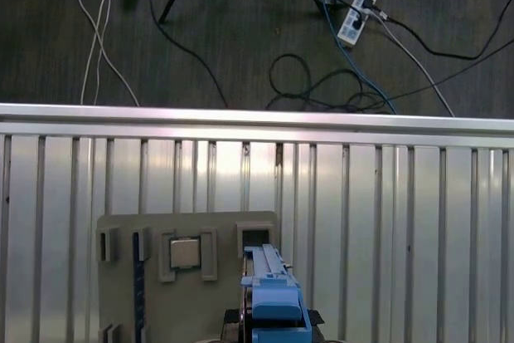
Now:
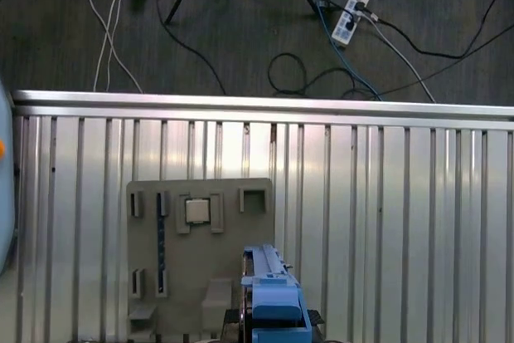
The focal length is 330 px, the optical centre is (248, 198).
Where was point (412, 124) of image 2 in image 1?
[448, 144]
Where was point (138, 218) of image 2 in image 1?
[110, 263]
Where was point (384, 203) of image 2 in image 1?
[414, 241]
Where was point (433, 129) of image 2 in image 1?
[474, 149]
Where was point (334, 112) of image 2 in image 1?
[353, 129]
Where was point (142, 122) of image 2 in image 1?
[117, 141]
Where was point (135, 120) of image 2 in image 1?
[108, 138]
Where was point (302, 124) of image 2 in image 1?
[314, 144]
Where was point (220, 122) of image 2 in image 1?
[214, 141]
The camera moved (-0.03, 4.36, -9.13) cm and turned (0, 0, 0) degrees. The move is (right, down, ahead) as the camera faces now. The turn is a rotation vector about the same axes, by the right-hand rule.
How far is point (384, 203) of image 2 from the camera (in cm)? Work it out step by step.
Same point in image 1: (414, 241)
Lens distortion: small
With the camera's turn undone = (414, 241) rotated by (0, 0, 0) degrees = (414, 241)
Disparity in y = 241 - 203 = 38 px
Pixels from centre = 241 - 198 = 43 px
Depth = (focal length × move down - pixels from centre × move ahead) / disparity = (330 × 4.36 - 43 × (-9.13)) / 38 = (1438.8 - (-392.59)) / 38 = 1831.39 / 38 = 48.2 cm
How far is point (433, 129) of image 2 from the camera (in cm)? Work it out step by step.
Same point in image 1: (474, 149)
Lens distortion: small
With the camera's turn undone = (474, 149) rotated by (0, 0, 0) degrees = (474, 149)
Disparity in x = 474 - 433 = 41 px
Pixels from centre = 474 - 248 = 226 px
Depth = (focal length × move right - pixels from centre × move ahead) / disparity = (330 × (-0.03) - 226 × (-9.13)) / 41 = (-9.9 - (-2063.38)) / 41 = 2053.48 / 41 = 50.1 cm
